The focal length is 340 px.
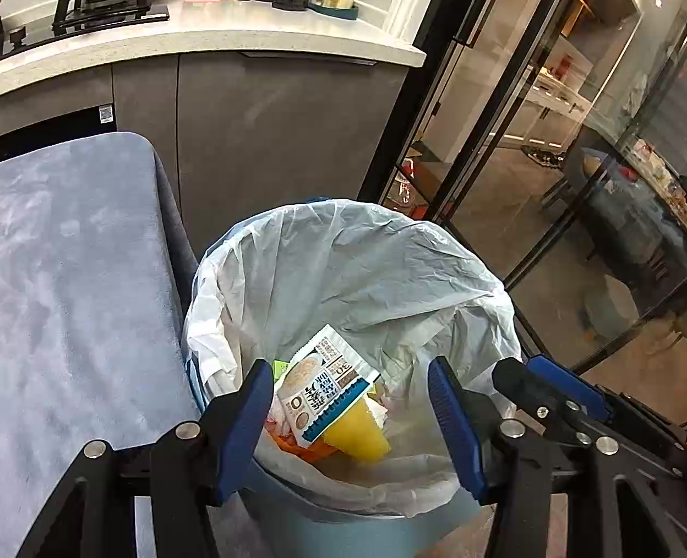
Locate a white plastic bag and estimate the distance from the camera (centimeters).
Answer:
(348, 270), 34.9 centimeters

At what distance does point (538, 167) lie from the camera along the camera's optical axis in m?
0.57

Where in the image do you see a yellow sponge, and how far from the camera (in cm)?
(356,435), 29.9 cm

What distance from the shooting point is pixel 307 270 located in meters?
0.34

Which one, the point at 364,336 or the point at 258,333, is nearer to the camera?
the point at 258,333

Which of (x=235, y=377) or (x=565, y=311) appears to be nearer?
(x=235, y=377)

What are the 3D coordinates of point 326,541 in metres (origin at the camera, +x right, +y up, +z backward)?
(-0.024, -0.341, -0.343)

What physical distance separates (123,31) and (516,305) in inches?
37.45

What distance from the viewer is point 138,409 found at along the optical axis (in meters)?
0.15

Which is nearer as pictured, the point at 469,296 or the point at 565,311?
the point at 469,296

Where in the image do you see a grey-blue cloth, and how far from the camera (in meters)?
(62, 275), 0.182 meters

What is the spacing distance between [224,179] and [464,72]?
0.62m

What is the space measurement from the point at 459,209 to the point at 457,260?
54.6 centimetres

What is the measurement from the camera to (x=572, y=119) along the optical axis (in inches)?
18.36

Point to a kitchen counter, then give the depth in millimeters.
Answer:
(216, 36), 419 millimeters

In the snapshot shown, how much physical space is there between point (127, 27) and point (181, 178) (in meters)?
0.34

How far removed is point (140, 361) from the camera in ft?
0.56

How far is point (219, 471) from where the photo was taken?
0.07 meters

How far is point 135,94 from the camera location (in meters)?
0.43

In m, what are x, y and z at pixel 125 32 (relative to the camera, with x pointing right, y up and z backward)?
(-0.361, 0.402, -0.355)

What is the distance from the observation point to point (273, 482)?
169 mm
